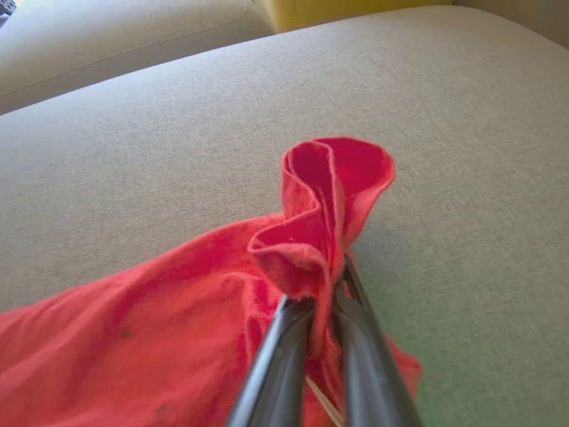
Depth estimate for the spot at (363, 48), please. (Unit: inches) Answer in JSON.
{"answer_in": 12.8}

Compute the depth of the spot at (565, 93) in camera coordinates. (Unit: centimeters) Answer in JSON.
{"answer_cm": 22.0}

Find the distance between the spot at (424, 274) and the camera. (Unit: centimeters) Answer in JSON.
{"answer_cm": 15.0}

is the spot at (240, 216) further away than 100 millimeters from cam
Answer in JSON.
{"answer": true}

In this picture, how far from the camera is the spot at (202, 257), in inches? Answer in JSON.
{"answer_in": 6.7}

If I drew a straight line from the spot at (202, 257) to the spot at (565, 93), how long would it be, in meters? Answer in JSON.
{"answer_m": 0.312}

